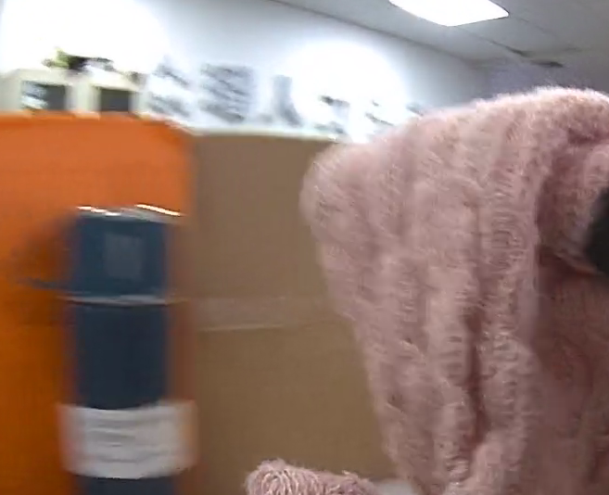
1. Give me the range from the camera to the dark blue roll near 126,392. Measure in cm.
Close to 35.8 cm.
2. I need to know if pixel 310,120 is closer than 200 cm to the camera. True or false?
False
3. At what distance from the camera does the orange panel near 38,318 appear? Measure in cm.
40.5 cm, roughly.
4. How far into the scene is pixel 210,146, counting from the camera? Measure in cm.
It's roughly 48.1 cm from the lens.
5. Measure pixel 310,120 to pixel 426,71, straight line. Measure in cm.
Straight line: 143.3 cm.
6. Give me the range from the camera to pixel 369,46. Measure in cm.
I'd estimate 567.7 cm.
